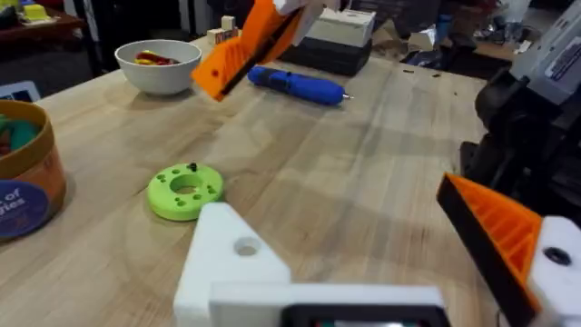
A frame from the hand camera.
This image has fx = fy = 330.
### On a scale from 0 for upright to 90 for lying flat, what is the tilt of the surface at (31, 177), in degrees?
3 degrees

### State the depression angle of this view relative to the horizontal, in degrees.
36 degrees

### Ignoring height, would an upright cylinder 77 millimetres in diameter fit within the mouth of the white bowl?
Yes

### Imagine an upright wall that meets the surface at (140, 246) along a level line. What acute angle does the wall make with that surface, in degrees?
90 degrees

